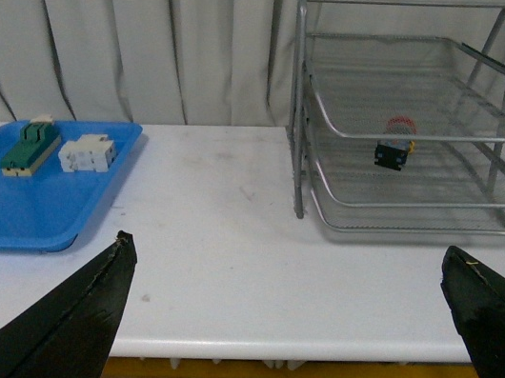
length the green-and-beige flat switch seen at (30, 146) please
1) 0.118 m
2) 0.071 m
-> 1) 0.118 m
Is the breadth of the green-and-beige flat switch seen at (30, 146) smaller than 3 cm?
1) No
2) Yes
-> 1) No
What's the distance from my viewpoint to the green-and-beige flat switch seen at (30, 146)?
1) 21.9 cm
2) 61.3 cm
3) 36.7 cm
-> 2) 61.3 cm
